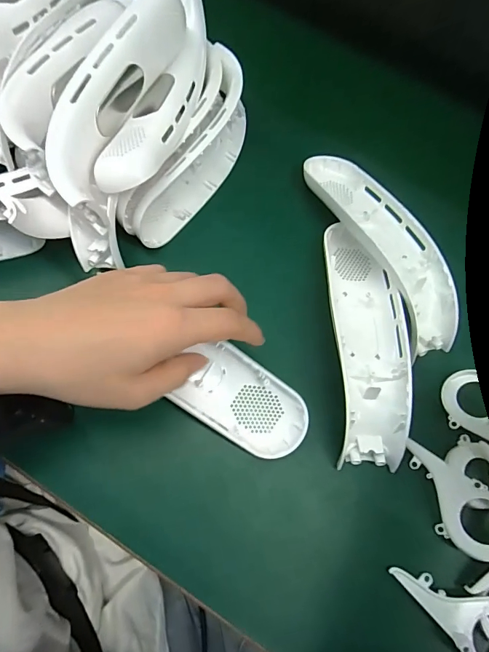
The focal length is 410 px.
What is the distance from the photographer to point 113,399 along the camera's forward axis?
0.221 metres

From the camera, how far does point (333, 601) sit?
10.78 inches

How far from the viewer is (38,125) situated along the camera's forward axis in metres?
0.289

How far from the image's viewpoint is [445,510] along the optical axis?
28.6 cm

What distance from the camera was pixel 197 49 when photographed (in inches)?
13.71

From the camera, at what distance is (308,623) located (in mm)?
269

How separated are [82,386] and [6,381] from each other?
36mm

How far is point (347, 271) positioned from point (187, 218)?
14.7 centimetres

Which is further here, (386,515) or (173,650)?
(173,650)

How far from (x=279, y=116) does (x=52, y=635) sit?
1.537ft

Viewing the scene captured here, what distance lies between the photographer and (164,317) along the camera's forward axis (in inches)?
8.59

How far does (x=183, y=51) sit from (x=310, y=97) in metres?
0.139

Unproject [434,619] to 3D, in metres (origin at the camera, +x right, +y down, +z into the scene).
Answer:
(0.123, 0.191, 0.264)

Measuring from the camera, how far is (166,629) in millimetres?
389

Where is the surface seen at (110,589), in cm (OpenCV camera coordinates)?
(-11.9, 23.2, 35.8)

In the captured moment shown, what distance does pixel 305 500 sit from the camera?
0.969 ft

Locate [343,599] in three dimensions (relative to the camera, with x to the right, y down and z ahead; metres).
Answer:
(0.067, 0.185, 0.274)

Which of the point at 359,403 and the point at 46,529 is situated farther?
the point at 46,529

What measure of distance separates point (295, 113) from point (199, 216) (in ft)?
0.514

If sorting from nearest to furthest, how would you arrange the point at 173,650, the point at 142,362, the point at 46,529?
1. the point at 142,362
2. the point at 46,529
3. the point at 173,650

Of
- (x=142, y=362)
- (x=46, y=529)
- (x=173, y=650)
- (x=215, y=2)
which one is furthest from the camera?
(x=215, y=2)

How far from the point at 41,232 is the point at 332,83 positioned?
0.318 metres

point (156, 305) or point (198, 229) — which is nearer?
point (156, 305)
